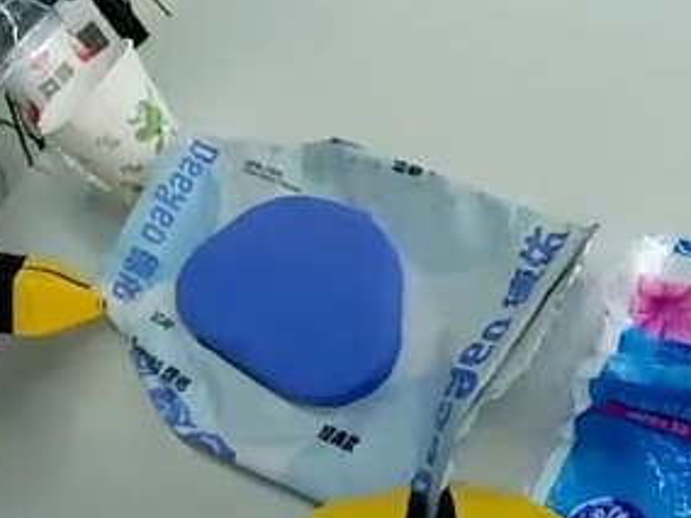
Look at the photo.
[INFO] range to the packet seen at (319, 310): 179 mm
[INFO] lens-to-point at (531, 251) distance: 149 mm
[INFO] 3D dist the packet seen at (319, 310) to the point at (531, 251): 74 mm
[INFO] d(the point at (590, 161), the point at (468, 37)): 119 mm
